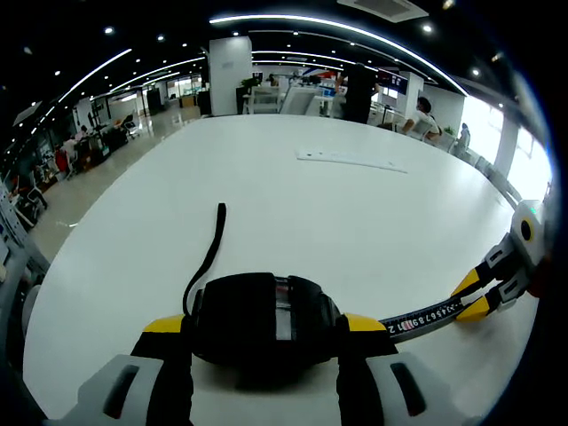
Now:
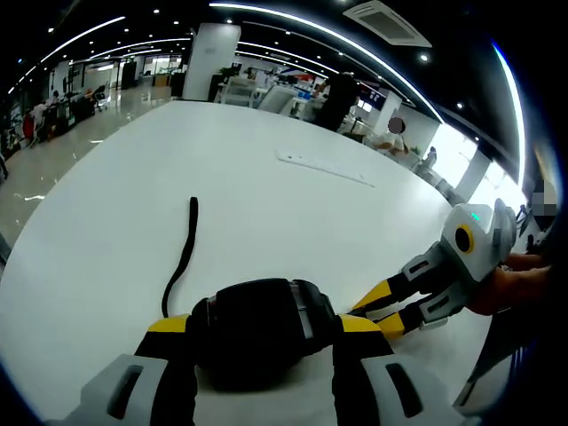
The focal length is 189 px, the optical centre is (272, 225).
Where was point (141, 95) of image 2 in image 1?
[172, 118]
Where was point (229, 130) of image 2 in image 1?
[252, 138]
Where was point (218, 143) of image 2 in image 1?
[241, 152]
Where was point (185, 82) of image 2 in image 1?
[212, 100]
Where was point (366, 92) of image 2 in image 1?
[388, 78]
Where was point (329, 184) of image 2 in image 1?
[356, 175]
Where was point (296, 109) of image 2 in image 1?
[326, 108]
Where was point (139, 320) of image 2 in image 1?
[159, 316]
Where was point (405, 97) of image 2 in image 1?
[425, 75]
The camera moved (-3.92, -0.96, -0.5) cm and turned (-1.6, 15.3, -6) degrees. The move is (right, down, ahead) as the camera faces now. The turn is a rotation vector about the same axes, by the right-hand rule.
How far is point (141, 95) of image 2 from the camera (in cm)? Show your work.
Match in image 1: (172, 118)
Lens distortion: too large to triangulate
Depth ≈ 273.3 cm
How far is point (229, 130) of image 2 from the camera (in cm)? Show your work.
Match in image 1: (252, 138)
Lens distortion: too large to triangulate
Depth ≈ 46.7 cm
